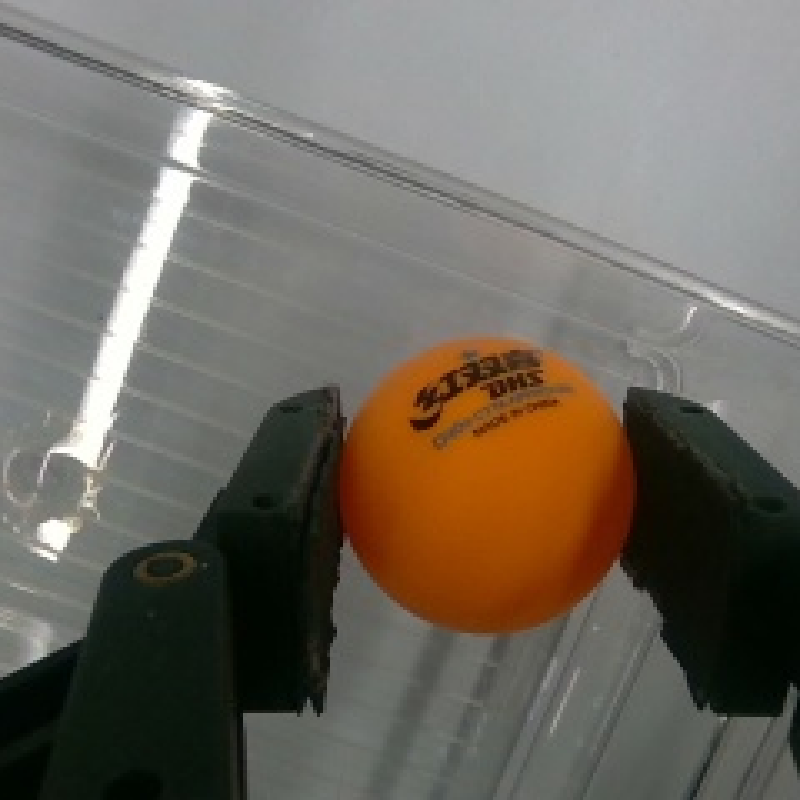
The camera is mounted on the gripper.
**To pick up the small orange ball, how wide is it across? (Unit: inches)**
approximately 1.3 inches

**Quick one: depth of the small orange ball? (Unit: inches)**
approximately 3.0 inches

